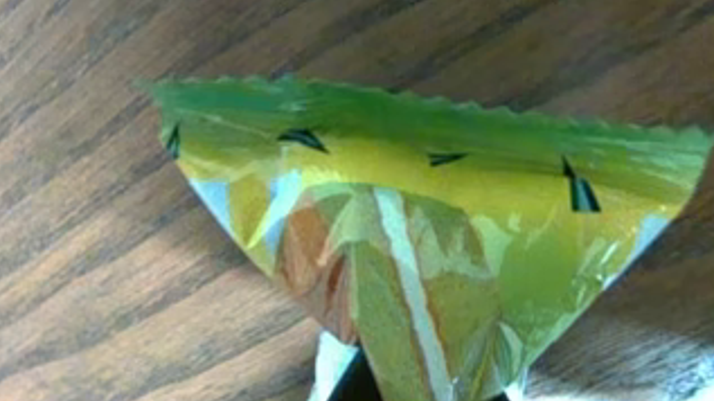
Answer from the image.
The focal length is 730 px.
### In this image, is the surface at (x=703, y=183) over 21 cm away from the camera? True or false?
false

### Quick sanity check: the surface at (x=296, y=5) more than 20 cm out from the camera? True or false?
false

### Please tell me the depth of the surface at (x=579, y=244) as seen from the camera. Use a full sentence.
The surface at (x=579, y=244) sits 7.7 cm from the camera.

